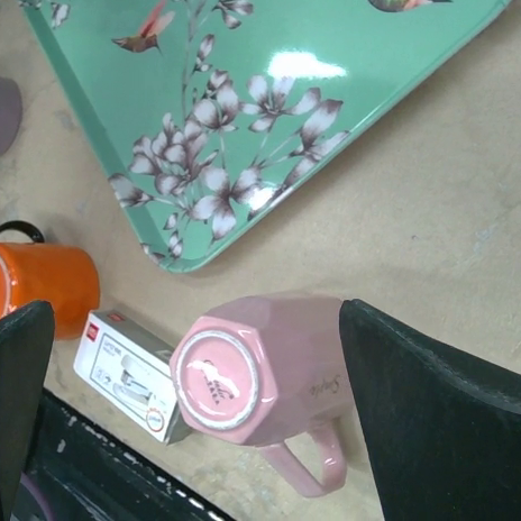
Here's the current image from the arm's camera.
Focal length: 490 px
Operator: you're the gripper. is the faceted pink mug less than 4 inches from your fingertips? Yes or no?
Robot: yes
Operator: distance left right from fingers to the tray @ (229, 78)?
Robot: 0.9 inches right
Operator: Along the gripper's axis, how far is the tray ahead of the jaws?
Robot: roughly 10.0 inches
